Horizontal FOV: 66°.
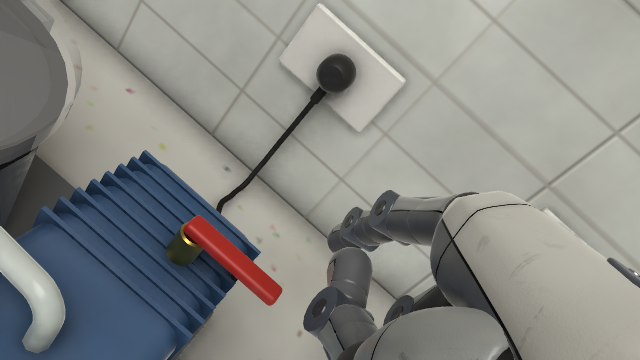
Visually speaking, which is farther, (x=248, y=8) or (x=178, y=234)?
(x=248, y=8)

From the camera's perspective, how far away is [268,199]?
57.9 centimetres

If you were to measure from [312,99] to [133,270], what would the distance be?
0.927ft

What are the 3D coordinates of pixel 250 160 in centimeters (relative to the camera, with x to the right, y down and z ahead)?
(-8.3, -2.3, 58.8)

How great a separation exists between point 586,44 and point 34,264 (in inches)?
17.20

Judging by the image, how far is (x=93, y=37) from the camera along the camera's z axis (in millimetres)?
579

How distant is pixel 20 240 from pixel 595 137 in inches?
17.92

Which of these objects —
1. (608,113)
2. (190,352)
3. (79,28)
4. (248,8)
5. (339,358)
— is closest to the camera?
(339,358)

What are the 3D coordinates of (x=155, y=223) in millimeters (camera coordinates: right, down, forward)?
(-100, 26, 300)

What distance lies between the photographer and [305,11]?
493 mm

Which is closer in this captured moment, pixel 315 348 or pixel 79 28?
pixel 315 348

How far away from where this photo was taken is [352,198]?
22.16 inches

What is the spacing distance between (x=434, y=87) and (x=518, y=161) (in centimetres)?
10.9

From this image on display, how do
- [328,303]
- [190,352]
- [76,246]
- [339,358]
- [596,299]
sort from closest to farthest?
[596,299] < [339,358] < [328,303] < [76,246] < [190,352]

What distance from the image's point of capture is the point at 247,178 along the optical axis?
553 mm

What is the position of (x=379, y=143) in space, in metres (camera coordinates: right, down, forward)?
(0.063, -0.039, 0.525)

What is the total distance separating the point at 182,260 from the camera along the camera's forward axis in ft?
0.94

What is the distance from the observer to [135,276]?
26.9cm

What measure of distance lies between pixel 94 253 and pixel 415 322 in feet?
0.68

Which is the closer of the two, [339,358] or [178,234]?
[339,358]

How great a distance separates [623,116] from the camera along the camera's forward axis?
0.44m

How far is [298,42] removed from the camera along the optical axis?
19.79 inches

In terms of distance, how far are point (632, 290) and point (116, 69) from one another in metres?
0.58
